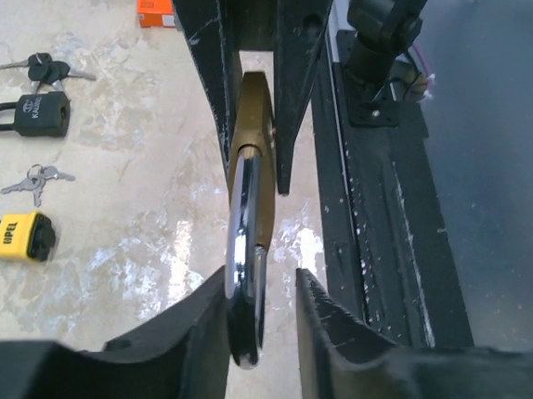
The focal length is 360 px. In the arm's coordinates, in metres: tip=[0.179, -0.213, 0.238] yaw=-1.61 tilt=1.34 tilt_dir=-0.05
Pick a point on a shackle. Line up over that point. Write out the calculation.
Shackle: at (245, 261)
Where the gripper would land: (255, 355)
Error right in the image ≈ -0.007 m
Error up in the image ≈ -0.011 m (measured in the arm's xy plane; from this camera angle, the point appears above the landing spot)
Image right, in the arm's axes = (cos(yaw), sin(yaw)) = (cos(-1.61), sin(-1.61)) = (-0.039, -0.999)
Image up, in the arm's axes = (-sin(yaw), cos(yaw)) = (0.999, -0.039)
Move = error right × image right + error up × image up = -0.007 × (-0.039, -0.999) + (-0.011) × (0.999, -0.039) = (-0.011, 0.007) m
Target = tip + move = (0.179, -0.213) + (-0.011, 0.007) = (0.168, -0.206) m
Length of the move = √((-0.011)² + 0.007²) = 0.013 m
Lined up already (within 0.02 m)? 0.013 < 0.02, so yes
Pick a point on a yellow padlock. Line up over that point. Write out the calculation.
Yellow padlock: at (18, 238)
Where the gripper would land: (255, 355)
Error right in the image ≈ -0.231 m
Error up in the image ≈ 0.097 m
Image right, in the arm's axes = (cos(yaw), sin(yaw)) = (cos(-1.61), sin(-1.61)) = (-0.039, -0.999)
Image up, in the arm's axes = (-sin(yaw), cos(yaw)) = (0.999, -0.039)
Move = error right × image right + error up × image up = -0.231 × (-0.039, -0.999) + 0.097 × (0.999, -0.039) = (0.106, 0.227) m
Target = tip + move = (0.179, -0.213) + (0.106, 0.227) = (0.285, 0.014) m
Length of the move = √(0.106² + 0.227²) = 0.251 m
Lined up already (within 0.02 m)? 0.251 ≥ 0.02, so no
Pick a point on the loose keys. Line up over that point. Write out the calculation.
Loose keys: at (36, 181)
Where the gripper would land: (255, 355)
Error right in the image ≈ -0.252 m
Error up in the image ≈ 0.177 m
Image right, in the arm's axes = (cos(yaw), sin(yaw)) = (cos(-1.61), sin(-1.61)) = (-0.039, -0.999)
Image up, in the arm's axes = (-sin(yaw), cos(yaw)) = (0.999, -0.039)
Move = error right × image right + error up × image up = -0.252 × (-0.039, -0.999) + 0.177 × (0.999, -0.039) = (0.187, 0.245) m
Target = tip + move = (0.179, -0.213) + (0.187, 0.245) = (0.366, 0.032) m
Length of the move = √(0.187² + 0.245²) = 0.308 m
Lined up already (within 0.02 m)? 0.308 ≥ 0.02, so no
